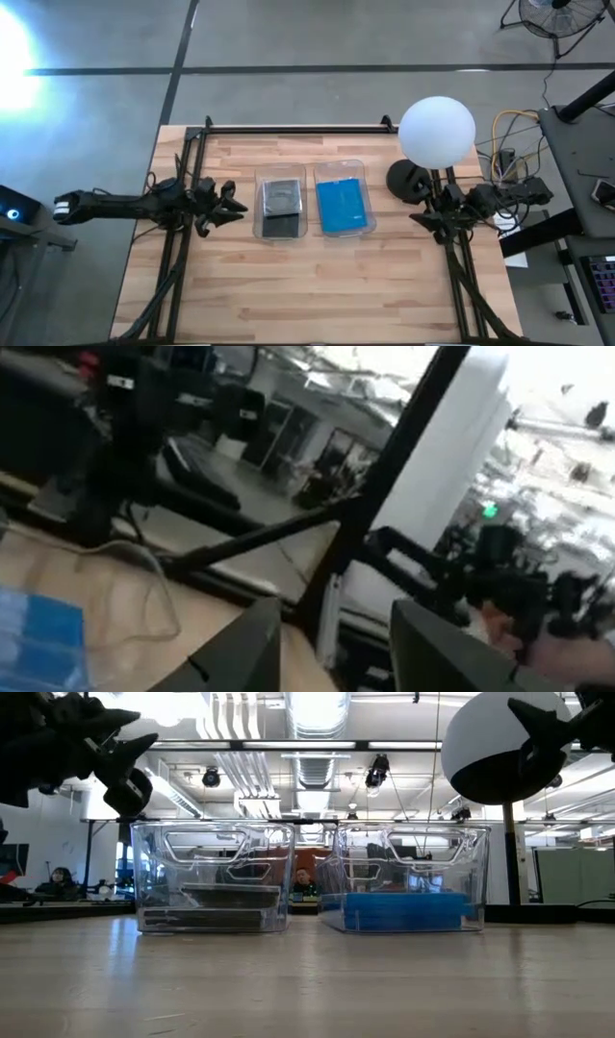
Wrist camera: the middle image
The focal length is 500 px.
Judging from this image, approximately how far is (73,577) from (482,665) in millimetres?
473

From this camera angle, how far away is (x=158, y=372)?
1.718ft

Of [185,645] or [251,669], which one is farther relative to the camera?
[185,645]

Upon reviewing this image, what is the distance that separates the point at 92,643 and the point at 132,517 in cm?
29.1

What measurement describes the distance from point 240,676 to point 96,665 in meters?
0.358

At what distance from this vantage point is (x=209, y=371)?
0.542m

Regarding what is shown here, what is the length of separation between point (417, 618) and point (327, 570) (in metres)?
0.704

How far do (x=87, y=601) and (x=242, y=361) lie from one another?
299mm

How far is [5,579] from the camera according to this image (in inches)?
16.33

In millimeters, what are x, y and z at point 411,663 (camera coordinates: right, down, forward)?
(19, 26, 91)

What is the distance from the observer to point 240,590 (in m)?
0.654

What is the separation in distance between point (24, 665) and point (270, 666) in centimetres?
30.8

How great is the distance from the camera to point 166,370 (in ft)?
1.698

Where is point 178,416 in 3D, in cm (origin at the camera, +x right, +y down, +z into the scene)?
(-14.1, -11.2, 54.9)

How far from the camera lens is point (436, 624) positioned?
9.1 centimetres

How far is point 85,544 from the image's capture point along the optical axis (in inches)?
21.71

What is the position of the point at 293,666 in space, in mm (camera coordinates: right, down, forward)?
(-16, 163, 550)

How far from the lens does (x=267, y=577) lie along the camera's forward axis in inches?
29.54

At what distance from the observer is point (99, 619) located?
434 mm

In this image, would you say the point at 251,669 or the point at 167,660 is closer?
the point at 251,669
